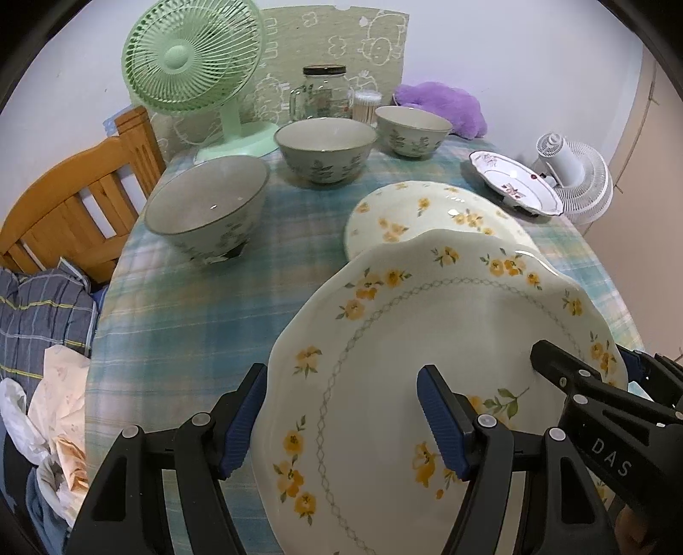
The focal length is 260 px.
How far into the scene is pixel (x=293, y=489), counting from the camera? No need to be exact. 0.08m
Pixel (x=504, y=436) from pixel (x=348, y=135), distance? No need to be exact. 0.36m
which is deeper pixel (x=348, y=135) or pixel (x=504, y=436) pixel (x=348, y=135)
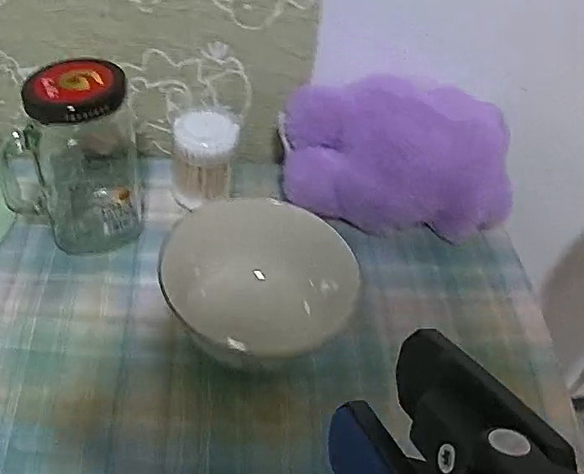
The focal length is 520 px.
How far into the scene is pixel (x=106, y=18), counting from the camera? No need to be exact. 0.39m
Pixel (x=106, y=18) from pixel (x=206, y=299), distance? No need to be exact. 0.25m
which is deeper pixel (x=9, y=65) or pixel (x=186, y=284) pixel (x=9, y=65)
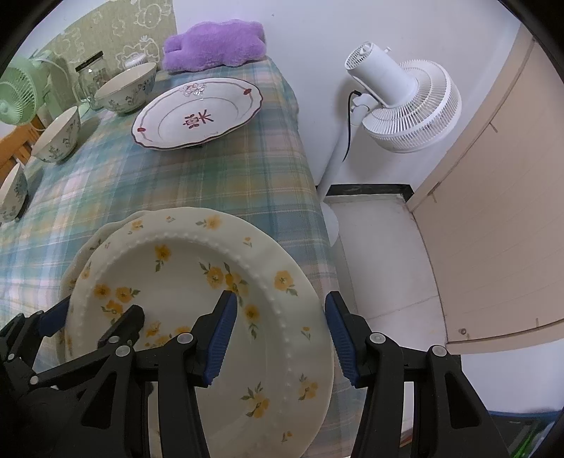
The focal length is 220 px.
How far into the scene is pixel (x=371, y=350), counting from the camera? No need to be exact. 0.07m
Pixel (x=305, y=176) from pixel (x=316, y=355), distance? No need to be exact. 0.18m
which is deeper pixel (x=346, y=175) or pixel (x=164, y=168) pixel (x=346, y=175)
